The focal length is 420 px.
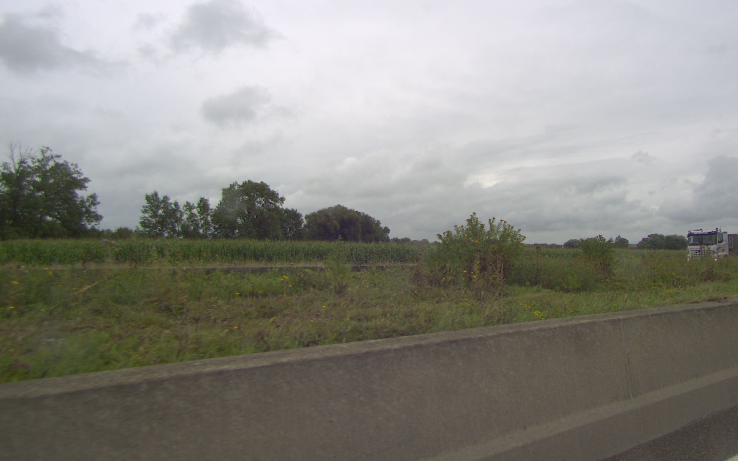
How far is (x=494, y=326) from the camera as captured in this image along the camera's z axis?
283 centimetres

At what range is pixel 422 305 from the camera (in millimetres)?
3831

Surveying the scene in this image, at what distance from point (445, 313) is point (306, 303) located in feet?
4.68

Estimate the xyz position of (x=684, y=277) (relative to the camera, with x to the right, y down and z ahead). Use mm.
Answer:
(5587, 796, 7172)

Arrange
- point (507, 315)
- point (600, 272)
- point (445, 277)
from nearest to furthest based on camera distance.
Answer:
point (507, 315) → point (445, 277) → point (600, 272)

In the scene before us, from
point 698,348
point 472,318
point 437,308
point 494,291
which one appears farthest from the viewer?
point 494,291

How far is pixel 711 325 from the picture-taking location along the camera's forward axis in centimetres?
399

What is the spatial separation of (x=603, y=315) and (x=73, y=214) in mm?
95830

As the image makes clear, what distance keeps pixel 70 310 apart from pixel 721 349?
585 cm

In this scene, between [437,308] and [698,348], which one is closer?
[437,308]

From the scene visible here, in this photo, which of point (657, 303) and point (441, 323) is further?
point (657, 303)

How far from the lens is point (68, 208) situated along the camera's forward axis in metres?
80.3

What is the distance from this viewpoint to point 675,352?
3542 millimetres

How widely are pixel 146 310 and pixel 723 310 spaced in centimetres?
543

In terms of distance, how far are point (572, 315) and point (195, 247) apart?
109 feet

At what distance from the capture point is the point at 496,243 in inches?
237

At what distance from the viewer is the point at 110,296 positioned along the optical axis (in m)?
4.08

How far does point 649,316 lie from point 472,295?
1.69 meters

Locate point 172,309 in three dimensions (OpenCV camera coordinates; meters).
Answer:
(-1.62, 0.63, 3.48)

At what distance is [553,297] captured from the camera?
14.5 ft

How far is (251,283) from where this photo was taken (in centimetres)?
486

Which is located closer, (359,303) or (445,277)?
(359,303)

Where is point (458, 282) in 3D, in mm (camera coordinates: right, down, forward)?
(1112, 623, 5121)
